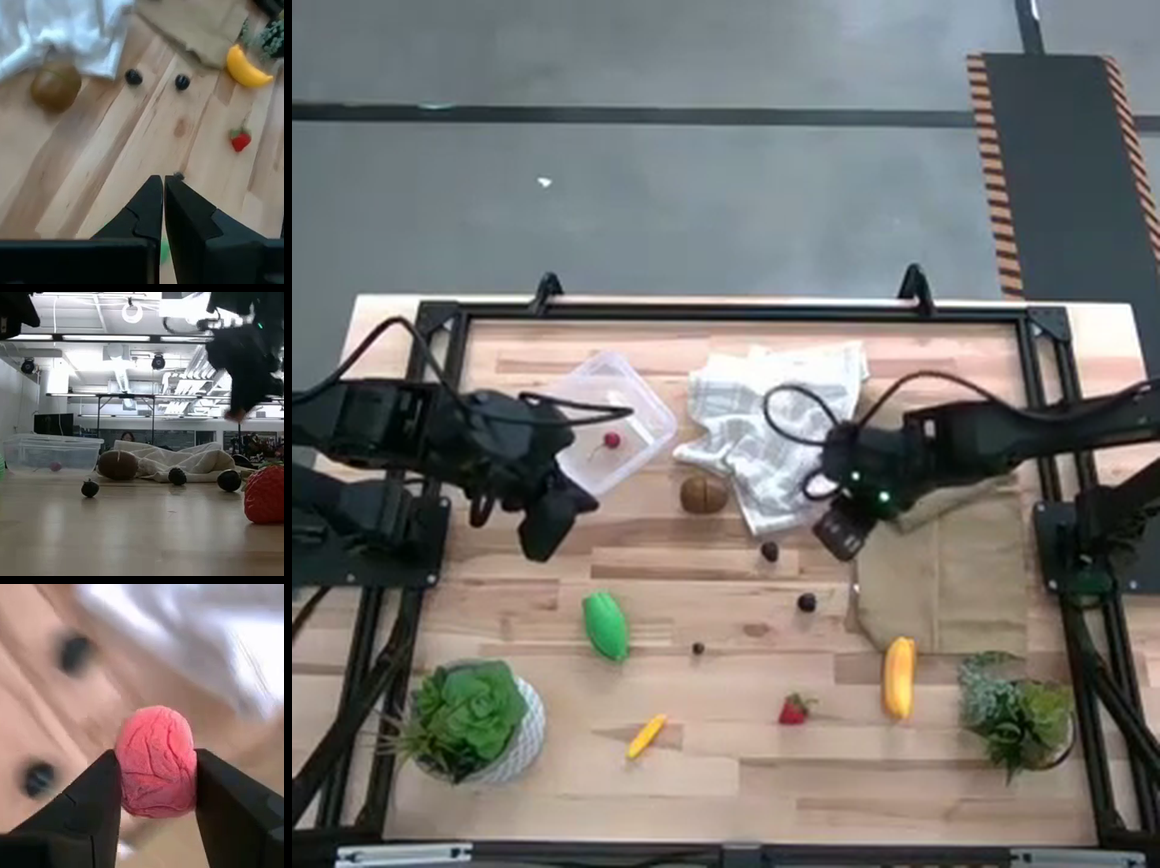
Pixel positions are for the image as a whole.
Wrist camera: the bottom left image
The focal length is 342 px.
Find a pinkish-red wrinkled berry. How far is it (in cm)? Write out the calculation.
Location: (155, 760)
Opposite edges: (149, 707), (165, 818)
Size in pixels = sqrt((165 - 149)^2 + (818 - 707)^2) = 112 px
Actual size: about 3.2 cm
Depth = focal length * actual size / size in pixels = 342 * 3.2 / 112 = 9.8 cm
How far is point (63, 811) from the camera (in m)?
0.07
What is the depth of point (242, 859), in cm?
6.7
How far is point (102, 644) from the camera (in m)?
0.21
